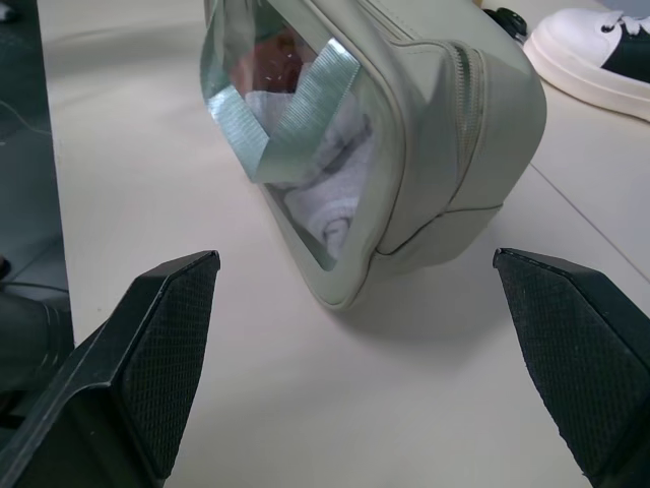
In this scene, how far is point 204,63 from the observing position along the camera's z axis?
274 mm

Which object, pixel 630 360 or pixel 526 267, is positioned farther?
pixel 526 267

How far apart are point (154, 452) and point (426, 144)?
12.6 centimetres

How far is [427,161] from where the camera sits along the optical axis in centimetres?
15.0

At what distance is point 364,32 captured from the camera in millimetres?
152

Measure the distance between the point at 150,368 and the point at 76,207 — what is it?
10.95 inches

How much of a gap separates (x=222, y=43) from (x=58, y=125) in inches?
7.31

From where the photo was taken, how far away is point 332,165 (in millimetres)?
233

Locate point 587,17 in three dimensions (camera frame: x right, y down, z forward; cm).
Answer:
(29.6, -24.8, 43.5)

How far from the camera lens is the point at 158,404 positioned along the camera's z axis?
0.07 meters

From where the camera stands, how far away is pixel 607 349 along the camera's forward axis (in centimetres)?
6.3

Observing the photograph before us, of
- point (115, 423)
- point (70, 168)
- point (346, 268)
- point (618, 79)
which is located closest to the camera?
point (115, 423)

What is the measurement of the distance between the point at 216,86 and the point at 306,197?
0.335 feet

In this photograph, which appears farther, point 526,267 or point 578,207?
point 578,207

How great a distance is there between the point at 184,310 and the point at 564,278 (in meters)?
0.07

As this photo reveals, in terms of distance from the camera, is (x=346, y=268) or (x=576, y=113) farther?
(x=576, y=113)

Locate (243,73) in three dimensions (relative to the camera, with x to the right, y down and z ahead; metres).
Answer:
(-0.050, -0.112, 0.264)

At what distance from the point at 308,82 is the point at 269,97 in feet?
0.30

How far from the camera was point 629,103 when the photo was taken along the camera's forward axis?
0.42 metres

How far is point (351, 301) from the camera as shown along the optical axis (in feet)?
0.72

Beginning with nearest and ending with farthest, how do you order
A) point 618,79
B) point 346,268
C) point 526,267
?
point 526,267 < point 346,268 < point 618,79

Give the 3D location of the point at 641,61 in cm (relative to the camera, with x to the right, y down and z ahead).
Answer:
(32.5, -18.3, 40.0)

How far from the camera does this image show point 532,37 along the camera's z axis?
460 mm
